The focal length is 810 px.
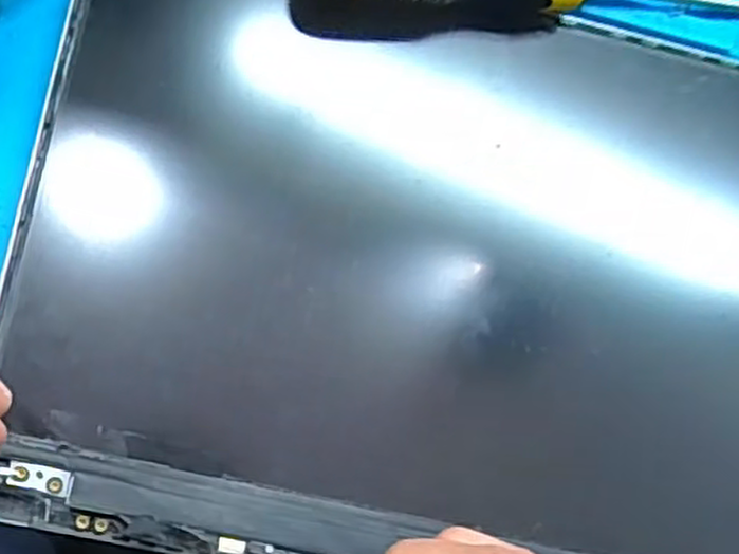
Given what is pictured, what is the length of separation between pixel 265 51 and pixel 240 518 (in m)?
0.547

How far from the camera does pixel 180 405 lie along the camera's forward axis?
268 mm

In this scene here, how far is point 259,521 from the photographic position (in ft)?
0.876

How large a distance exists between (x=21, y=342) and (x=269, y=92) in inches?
20.90

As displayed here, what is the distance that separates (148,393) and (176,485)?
0.107 ft

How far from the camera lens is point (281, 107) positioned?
0.759 meters

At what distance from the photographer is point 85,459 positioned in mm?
255

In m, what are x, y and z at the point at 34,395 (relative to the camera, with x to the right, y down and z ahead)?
(-0.112, 0.039, 0.255)

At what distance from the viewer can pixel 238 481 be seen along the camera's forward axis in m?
0.268

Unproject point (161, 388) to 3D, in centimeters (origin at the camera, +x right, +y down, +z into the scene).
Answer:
(-7.1, 3.8, 26.8)

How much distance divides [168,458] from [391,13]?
0.185 m

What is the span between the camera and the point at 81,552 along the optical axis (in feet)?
1.486

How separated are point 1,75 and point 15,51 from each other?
0.035ft

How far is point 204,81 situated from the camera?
0.743 m

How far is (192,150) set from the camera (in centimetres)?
78.0

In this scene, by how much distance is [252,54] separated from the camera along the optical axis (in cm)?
73.5

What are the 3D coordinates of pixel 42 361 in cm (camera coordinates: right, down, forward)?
(-11.0, 2.8, 25.8)

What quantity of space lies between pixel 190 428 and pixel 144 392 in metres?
0.020
